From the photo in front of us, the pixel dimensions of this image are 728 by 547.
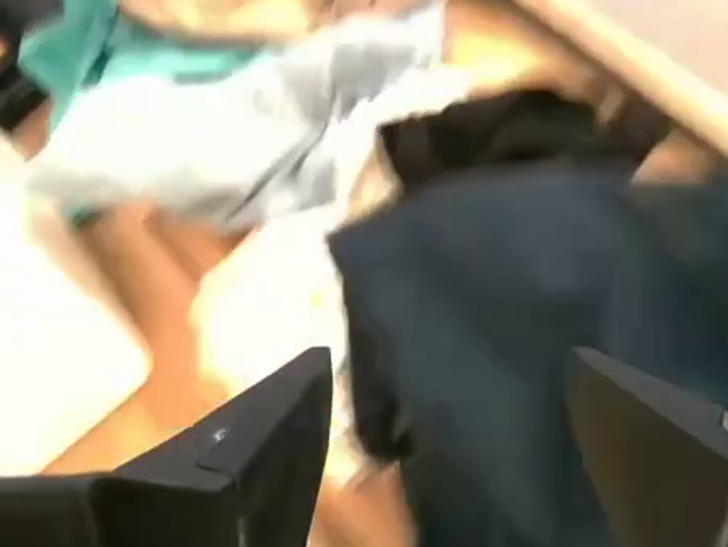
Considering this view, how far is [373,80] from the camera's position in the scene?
460 millimetres

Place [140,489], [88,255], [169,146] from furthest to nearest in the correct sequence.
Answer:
[88,255]
[169,146]
[140,489]

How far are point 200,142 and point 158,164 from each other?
36 mm

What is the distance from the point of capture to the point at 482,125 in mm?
407

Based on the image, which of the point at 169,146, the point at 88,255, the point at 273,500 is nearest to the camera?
the point at 273,500

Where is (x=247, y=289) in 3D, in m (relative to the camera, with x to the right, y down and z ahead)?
(-0.092, 0.013, 0.431)

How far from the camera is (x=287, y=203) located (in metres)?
0.446

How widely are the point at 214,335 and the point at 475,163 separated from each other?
0.256m

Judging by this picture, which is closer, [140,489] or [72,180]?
[140,489]

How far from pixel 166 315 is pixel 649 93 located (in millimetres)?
505

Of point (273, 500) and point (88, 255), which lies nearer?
point (273, 500)

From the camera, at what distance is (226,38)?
521mm

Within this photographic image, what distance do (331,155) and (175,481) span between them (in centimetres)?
39.7

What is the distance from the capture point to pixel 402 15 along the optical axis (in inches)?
19.27

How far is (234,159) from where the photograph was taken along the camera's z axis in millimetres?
421

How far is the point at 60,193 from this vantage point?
1.412 feet

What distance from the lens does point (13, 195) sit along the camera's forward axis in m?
0.556

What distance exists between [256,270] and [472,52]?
30.6cm

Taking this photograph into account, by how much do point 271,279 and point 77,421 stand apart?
0.209m

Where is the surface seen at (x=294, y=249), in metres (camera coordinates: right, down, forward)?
(-0.055, -0.020, 0.433)

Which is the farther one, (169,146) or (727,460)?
(169,146)

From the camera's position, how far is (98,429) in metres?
0.512

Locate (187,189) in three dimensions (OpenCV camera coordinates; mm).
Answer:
(-134, -64, 416)
